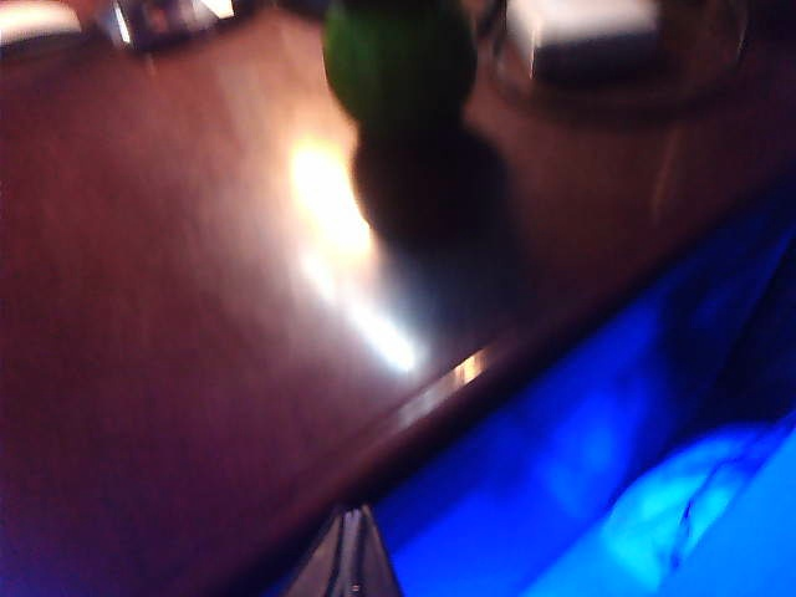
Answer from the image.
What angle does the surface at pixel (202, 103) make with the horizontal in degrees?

0 deg

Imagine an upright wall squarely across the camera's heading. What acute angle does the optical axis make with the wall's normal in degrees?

45 deg

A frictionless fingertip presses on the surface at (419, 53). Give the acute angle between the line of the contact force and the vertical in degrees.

67 deg

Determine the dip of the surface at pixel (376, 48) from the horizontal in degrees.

60 deg

